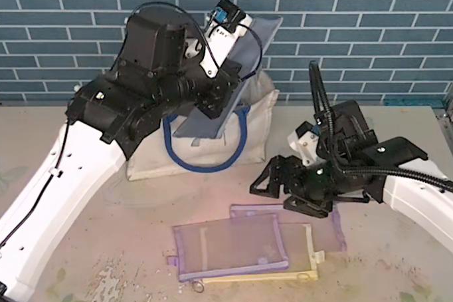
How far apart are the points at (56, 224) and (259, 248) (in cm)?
56.7
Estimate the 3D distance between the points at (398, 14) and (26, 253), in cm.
94.3
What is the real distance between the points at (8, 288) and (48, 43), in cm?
79.1
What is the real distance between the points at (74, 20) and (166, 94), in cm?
59.1
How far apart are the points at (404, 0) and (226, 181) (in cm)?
54.3
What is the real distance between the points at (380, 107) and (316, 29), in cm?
31.6
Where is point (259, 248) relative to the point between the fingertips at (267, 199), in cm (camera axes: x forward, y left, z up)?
12.1, 0.0, -11.0
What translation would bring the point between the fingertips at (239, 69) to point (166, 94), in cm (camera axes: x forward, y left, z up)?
-14.4, 9.8, -5.2
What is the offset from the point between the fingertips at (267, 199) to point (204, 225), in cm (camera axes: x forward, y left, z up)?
16.2, 10.9, -7.0
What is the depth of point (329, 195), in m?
0.74
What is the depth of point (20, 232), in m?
0.46
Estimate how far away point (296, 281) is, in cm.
93.4
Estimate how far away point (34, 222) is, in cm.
46.7
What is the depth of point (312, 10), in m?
1.06
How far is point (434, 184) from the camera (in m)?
0.56
